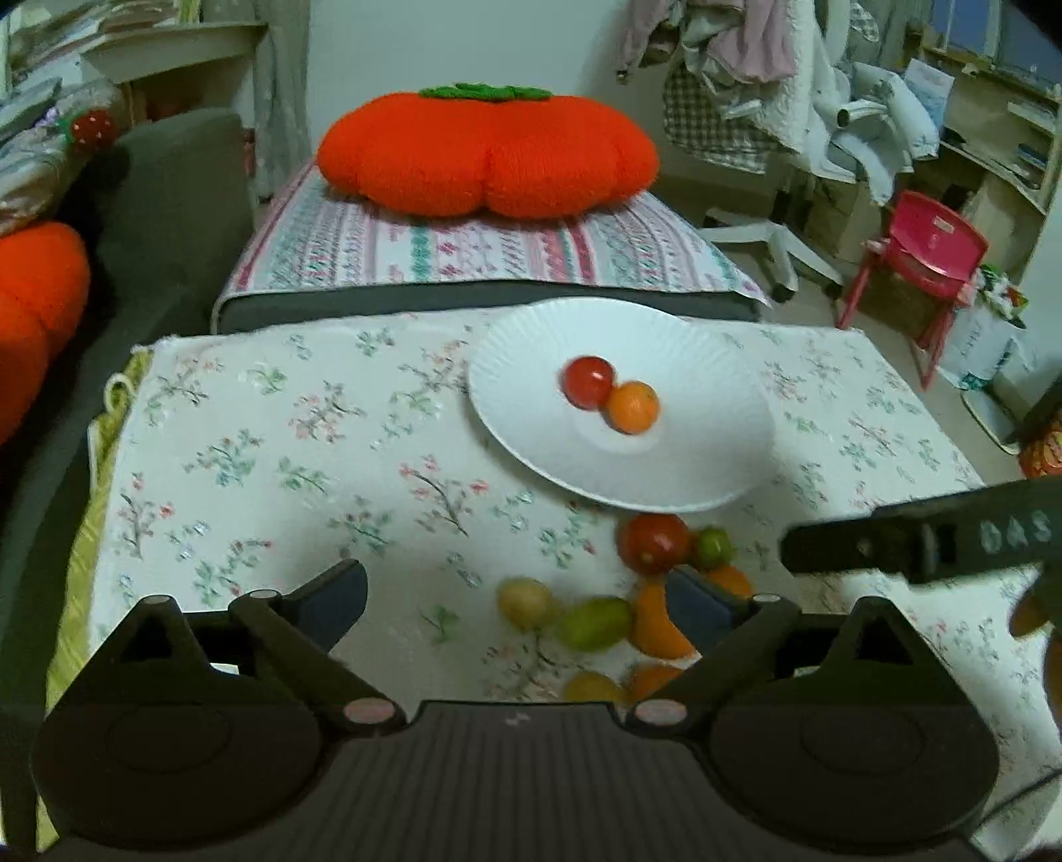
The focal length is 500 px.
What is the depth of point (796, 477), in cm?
33.6
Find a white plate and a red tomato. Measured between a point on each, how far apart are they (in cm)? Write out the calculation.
White plate: at (709, 444), depth ~ 31.9 cm
Red tomato: at (588, 378), depth ~ 33.1 cm
Gap across the image ~ 9.4 cm
Depth gap = 33.1 - 31.9 = 1.2 cm
Straight-line distance = sqrt(gap across the image**2 + depth gap**2) = sqrt(9.4**2 + 1.2**2) = 9.5 cm
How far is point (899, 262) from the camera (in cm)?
98.7
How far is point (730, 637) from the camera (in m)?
0.080
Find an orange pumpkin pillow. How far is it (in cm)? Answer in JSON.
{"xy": [418, 154], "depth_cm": 36.3}
